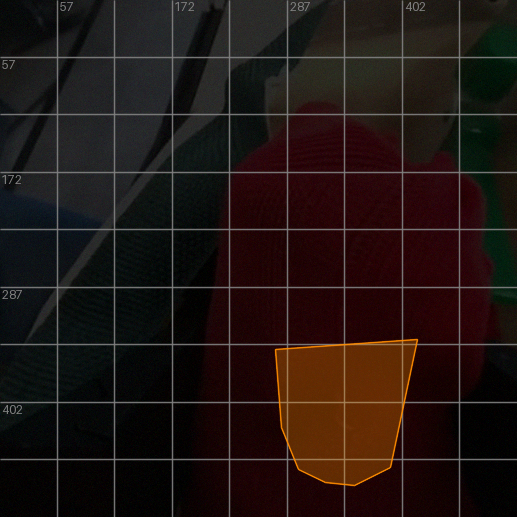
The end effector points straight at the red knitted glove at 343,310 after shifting zero centimetres right and two centimetres up.
